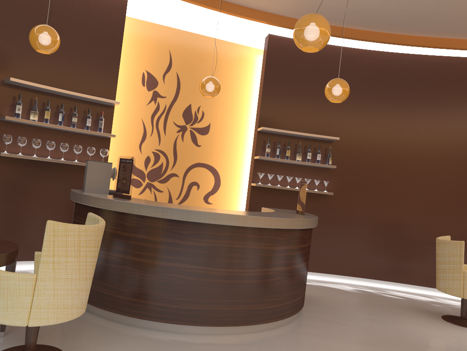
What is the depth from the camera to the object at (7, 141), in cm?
475.9
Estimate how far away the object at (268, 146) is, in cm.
630.1
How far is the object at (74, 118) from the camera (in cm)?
522.9
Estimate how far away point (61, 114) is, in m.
5.10
